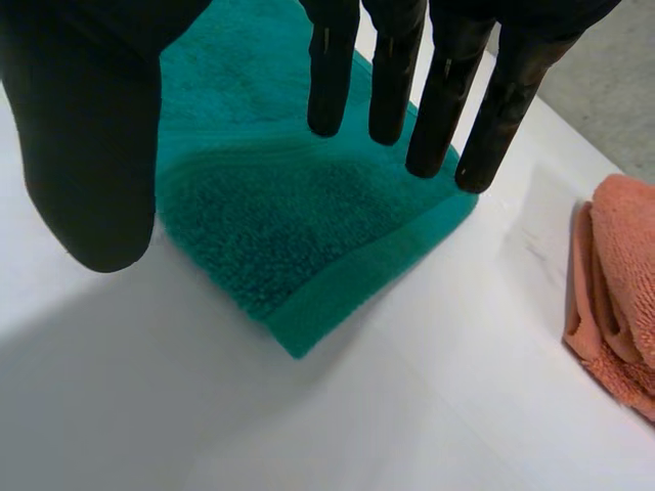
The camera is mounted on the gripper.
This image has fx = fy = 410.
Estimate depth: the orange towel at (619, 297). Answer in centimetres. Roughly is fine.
22
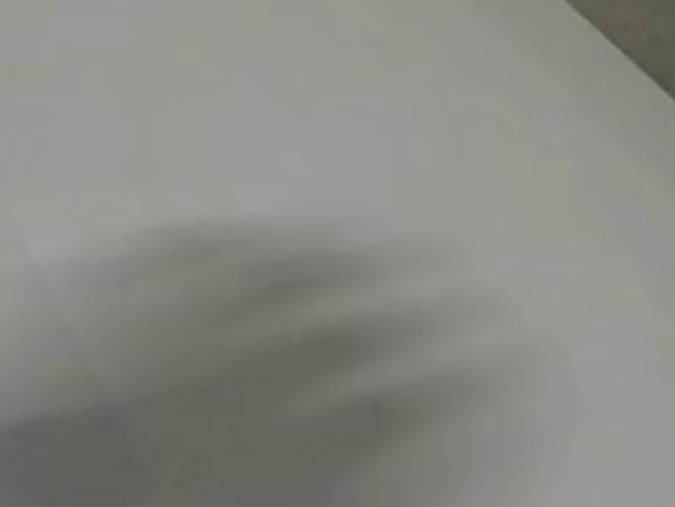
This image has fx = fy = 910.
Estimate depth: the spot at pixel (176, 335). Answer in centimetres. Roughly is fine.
23
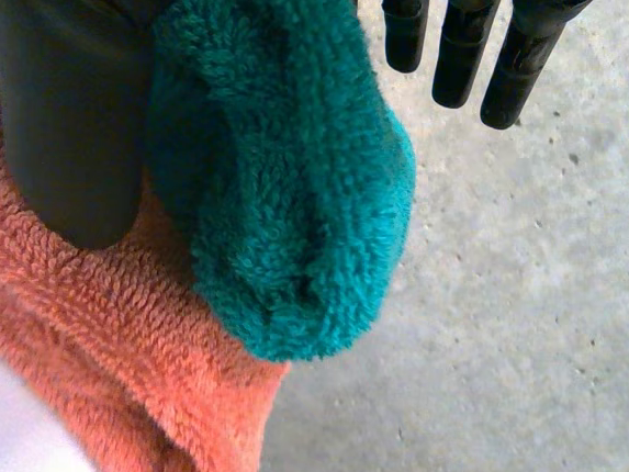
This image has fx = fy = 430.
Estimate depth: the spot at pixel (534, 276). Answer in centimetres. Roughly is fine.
52
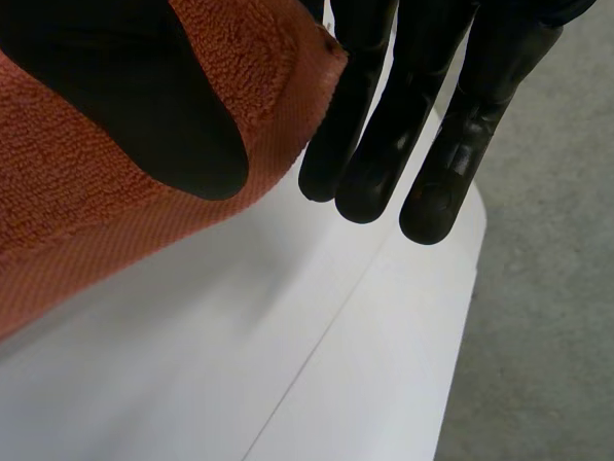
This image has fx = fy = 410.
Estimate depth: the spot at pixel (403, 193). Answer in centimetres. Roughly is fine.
38
